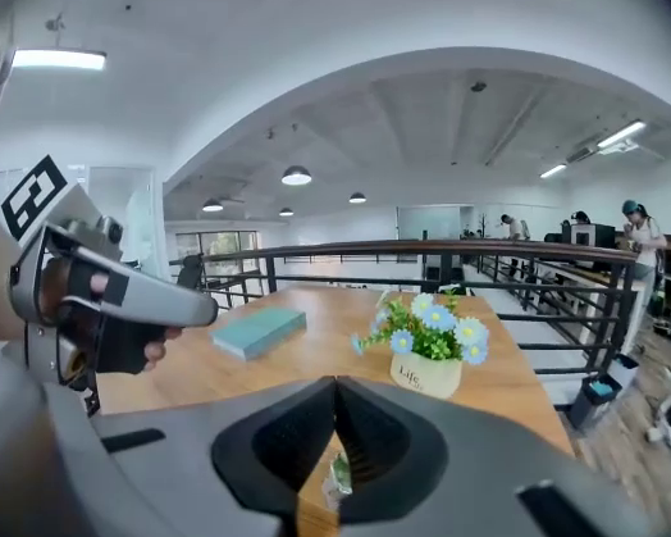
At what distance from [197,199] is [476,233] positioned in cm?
809.8

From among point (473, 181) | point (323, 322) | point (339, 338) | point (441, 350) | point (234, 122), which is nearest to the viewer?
point (441, 350)

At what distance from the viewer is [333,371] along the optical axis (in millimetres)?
362

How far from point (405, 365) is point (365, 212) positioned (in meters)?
6.23

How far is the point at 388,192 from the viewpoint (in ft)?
18.58

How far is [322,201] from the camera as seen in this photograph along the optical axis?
641.7 cm

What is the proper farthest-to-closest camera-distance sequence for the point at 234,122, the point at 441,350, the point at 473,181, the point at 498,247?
the point at 473,181 → the point at 234,122 → the point at 498,247 → the point at 441,350

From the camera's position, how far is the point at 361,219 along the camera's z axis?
20.351 ft

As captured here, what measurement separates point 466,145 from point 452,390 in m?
5.52

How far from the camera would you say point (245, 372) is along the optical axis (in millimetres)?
357

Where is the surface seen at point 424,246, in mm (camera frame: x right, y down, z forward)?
(474, -121, 976)

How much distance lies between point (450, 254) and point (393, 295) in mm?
415

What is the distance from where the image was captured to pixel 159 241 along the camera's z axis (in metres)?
2.43

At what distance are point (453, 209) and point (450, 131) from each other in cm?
239.5

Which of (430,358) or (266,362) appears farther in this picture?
(266,362)

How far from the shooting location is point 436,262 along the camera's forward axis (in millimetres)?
4977

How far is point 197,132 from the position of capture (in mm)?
1742

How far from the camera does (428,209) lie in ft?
17.91

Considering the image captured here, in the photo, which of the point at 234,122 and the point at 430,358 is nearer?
the point at 430,358

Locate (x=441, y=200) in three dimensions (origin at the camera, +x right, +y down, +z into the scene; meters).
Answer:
(3.048, -2.004, 5.083)

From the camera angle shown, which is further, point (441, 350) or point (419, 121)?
point (419, 121)

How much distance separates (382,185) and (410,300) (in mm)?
5721

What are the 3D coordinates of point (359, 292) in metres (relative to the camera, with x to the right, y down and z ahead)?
(0.114, 0.116, 0.913)
